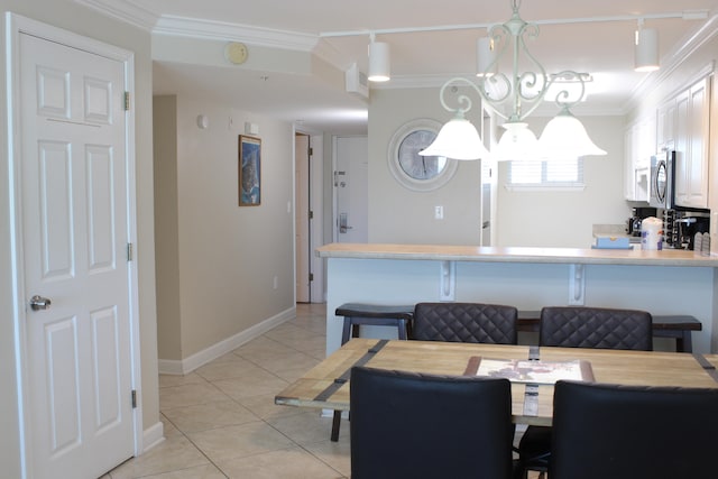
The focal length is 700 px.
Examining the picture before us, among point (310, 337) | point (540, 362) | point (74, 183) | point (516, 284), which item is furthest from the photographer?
point (310, 337)

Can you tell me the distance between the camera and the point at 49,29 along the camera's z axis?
2994mm

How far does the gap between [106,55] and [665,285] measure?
3134 millimetres

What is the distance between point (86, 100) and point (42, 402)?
1374 millimetres

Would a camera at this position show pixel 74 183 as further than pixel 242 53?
No

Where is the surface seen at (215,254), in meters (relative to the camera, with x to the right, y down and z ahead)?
(-1.18, 0.12, 5.75)

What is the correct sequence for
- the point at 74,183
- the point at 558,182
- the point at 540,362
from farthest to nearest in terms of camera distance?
the point at 558,182
the point at 74,183
the point at 540,362

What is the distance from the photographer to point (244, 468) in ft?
11.6

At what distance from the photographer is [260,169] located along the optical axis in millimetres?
6543

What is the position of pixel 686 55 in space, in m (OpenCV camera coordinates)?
(2.17, -1.22, 4.61)

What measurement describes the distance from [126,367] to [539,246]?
5979mm

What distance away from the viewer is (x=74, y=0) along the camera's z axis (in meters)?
3.14

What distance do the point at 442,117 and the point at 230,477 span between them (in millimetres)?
3513

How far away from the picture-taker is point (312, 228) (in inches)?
328

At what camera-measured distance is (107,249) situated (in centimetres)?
342

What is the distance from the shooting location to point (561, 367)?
2.59 metres

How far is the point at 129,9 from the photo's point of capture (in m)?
3.51

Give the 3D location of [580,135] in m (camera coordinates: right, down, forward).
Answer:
(0.81, -0.38, 2.55)

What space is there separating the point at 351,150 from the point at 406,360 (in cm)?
577

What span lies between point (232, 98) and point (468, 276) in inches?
97.1

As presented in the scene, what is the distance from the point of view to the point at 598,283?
3.84 m

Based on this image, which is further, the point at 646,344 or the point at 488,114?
the point at 488,114
